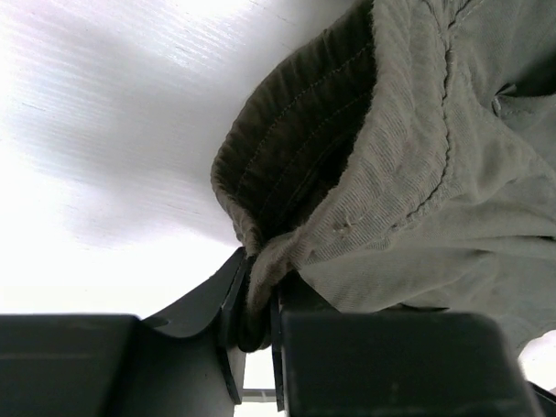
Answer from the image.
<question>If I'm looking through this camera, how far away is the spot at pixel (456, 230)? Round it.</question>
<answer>24 centimetres</answer>
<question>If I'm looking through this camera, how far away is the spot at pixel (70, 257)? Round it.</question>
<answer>21 centimetres</answer>
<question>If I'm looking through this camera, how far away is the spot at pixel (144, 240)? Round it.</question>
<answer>21 centimetres</answer>
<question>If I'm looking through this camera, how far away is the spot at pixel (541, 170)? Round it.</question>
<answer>23 centimetres</answer>
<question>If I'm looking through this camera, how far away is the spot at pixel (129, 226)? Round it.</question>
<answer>20 centimetres</answer>
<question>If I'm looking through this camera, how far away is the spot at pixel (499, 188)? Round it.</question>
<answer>23 centimetres</answer>
